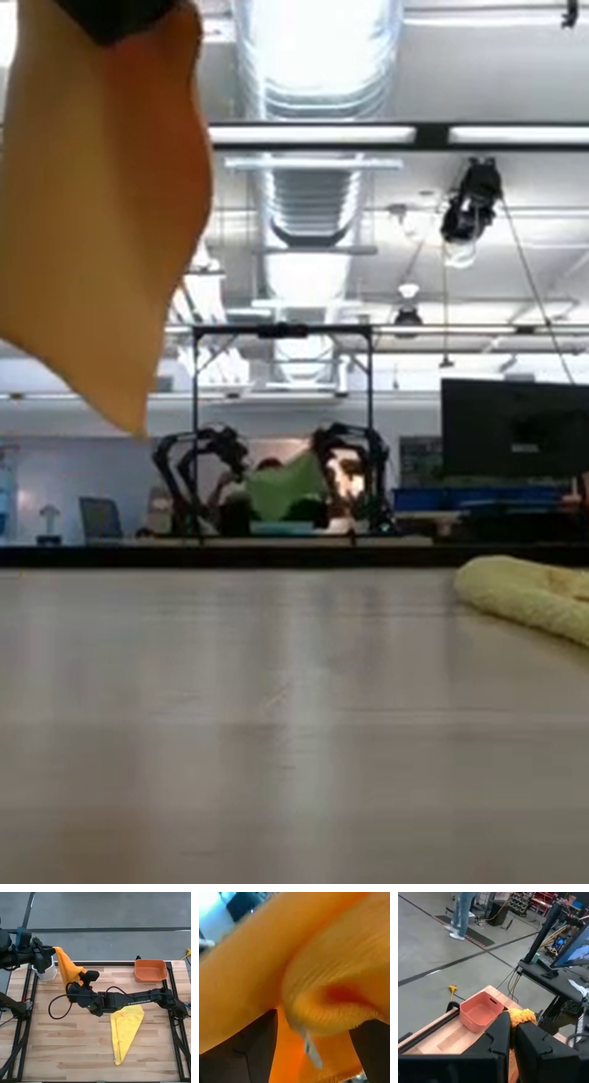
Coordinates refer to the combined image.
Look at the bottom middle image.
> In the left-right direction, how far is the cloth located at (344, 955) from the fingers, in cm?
0.9 cm to the right
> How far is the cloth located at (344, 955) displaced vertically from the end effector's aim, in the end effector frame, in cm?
4.2 cm up
